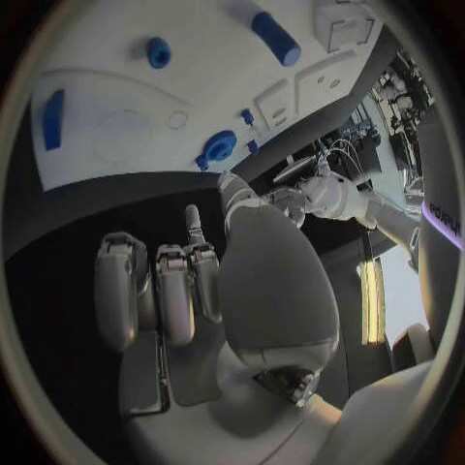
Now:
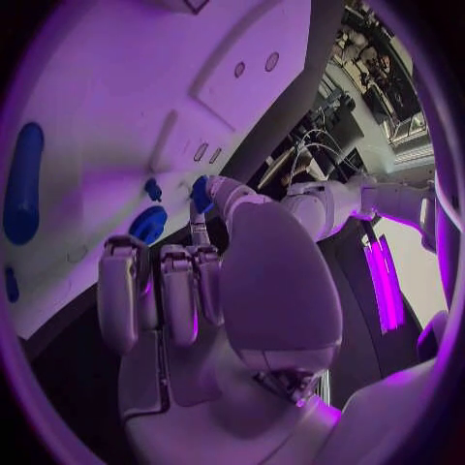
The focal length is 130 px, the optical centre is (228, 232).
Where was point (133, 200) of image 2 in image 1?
[231, 114]
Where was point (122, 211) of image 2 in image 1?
[222, 117]
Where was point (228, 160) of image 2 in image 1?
[279, 133]
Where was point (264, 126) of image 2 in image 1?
[309, 121]
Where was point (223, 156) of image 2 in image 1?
[280, 127]
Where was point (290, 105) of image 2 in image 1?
[330, 115]
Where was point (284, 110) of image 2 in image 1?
[325, 117]
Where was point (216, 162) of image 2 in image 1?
[276, 128]
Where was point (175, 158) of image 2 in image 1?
[269, 106]
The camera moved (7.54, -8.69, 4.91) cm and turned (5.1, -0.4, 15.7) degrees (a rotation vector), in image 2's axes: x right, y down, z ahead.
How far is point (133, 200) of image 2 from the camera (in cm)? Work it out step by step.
In image 1: (231, 114)
Lens distortion: too large to triangulate
Depth by eye ≈ 11.8 cm
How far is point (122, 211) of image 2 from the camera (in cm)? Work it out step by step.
In image 1: (222, 117)
Lens distortion: too large to triangulate
Depth by eye ≈ 11.3 cm
